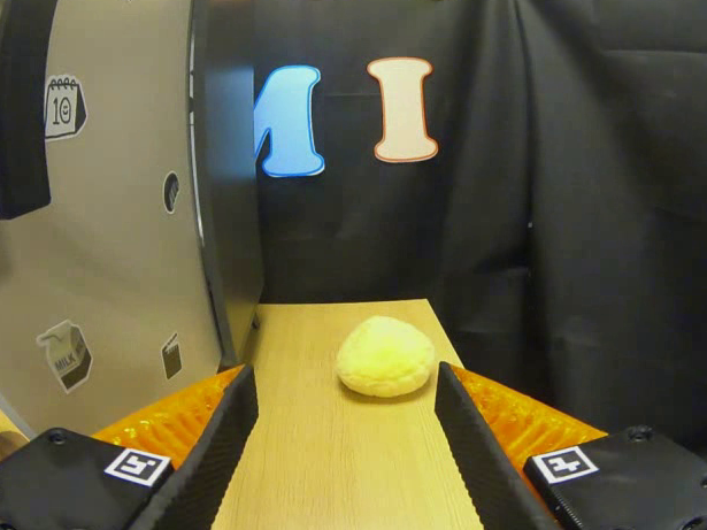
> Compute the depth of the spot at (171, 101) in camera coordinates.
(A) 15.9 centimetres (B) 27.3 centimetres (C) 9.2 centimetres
(B)
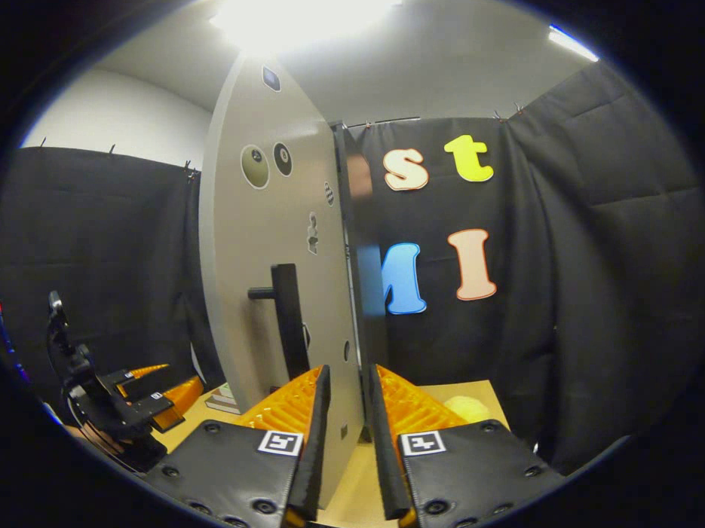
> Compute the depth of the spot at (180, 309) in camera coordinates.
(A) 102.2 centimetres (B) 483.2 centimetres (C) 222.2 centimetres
(A)
